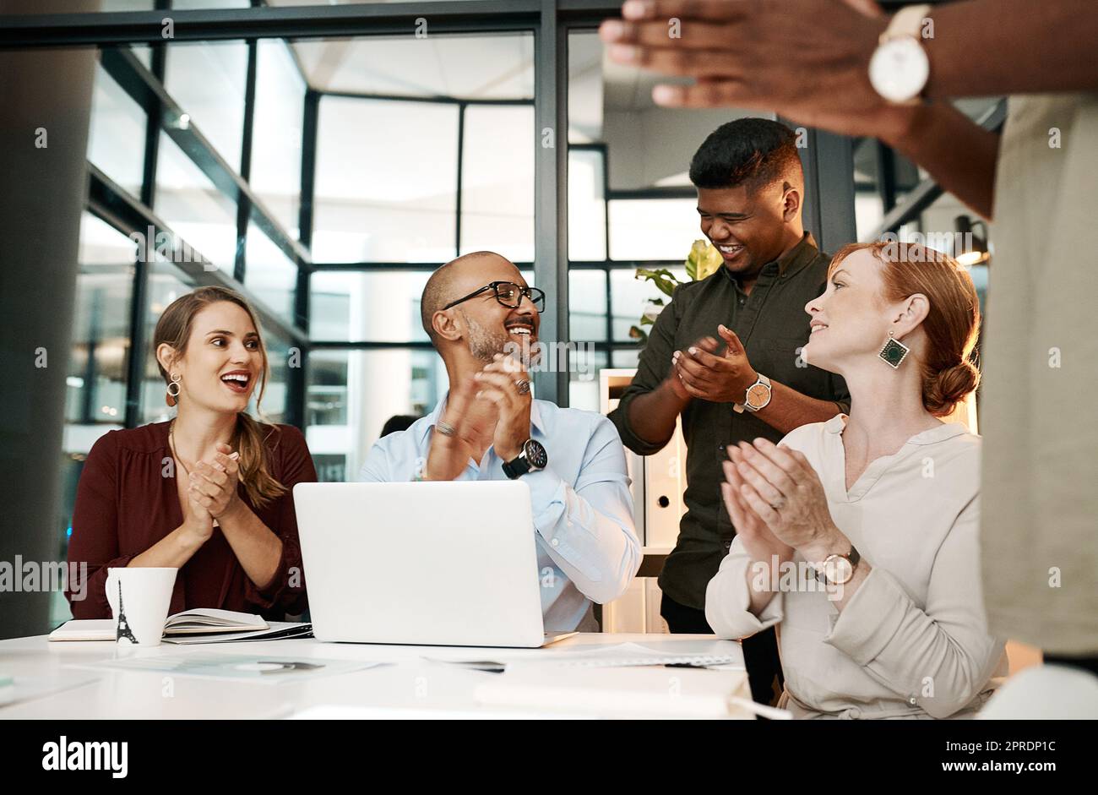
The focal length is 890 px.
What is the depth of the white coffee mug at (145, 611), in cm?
152.0
